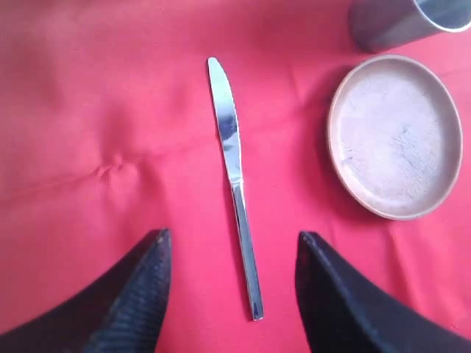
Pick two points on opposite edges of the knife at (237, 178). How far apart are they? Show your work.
Actual size ≈ 21.0 cm
Opposite edges: (216, 58), (262, 318)
Size in the image = √((262 - 216)² + (318 - 58)²) = 264 px
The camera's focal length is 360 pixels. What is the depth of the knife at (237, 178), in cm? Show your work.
Distance from the camera = focal length · actual size / size in the image = 360 · 21.0 / 264 = 28.6 cm
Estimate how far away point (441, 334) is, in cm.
6.6
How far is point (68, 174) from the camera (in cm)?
25.1
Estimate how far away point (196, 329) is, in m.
0.270
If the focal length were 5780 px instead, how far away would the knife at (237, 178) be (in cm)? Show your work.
Distance from the camera = focal length · actual size / size in the image = 5780 · 21.0 / 264 = 459.8 cm
